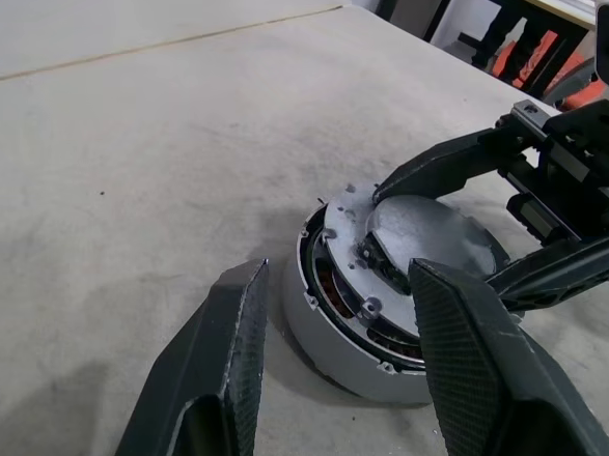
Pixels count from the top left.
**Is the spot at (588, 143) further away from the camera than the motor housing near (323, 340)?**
yes

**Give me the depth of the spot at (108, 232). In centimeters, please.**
Roughly 16.1 cm from the viewpoint.

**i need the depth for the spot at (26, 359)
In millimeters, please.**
I'd estimate 118 mm.

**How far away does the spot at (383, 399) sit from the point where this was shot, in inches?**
I'd say 5.4 in.

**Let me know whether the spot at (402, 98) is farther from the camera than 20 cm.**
yes

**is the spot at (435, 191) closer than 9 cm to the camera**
no

